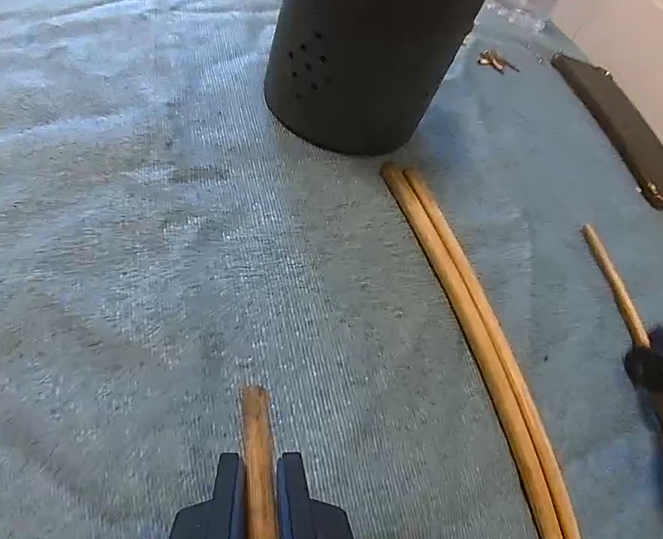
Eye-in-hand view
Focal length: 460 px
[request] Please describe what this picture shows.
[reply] The picture shows a dark gripper holding a brown stick above a fabric-covered surface, with further sticks, a dark container with small holes and a dark elongated object nearby.
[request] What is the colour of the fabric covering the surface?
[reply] Greyish blue
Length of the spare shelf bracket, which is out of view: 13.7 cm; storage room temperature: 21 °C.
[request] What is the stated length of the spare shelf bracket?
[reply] 13.7 cm
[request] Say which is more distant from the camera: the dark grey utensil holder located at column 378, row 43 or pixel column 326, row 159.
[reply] pixel column 326, row 159
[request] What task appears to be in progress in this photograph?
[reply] A gripper appears to be handling one of several slender sticks near a dark container.
